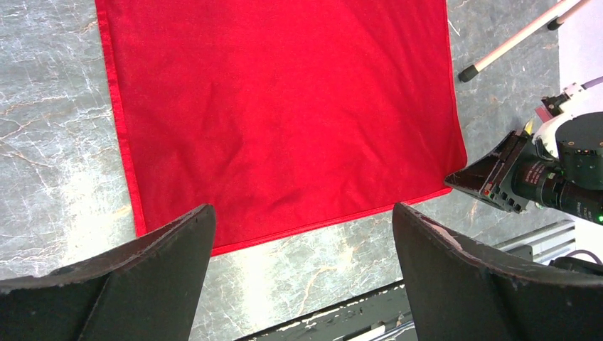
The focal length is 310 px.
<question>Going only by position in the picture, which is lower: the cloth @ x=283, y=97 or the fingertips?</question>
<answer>The fingertips.</answer>
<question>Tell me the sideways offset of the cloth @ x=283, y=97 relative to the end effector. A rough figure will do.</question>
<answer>Left 0.02 meters.</answer>
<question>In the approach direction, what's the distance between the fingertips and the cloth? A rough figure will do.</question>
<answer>0.21 meters.</answer>
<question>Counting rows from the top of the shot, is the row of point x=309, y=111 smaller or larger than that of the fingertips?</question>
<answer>Smaller.</answer>
